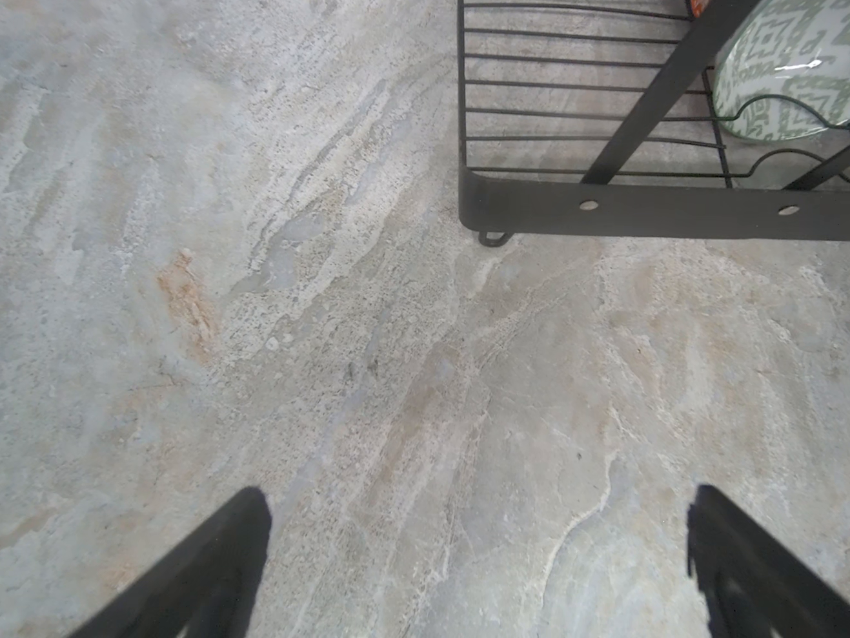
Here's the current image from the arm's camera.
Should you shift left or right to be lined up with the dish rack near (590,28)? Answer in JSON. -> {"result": "right"}
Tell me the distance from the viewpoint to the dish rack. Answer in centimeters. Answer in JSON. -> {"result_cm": 29.5}
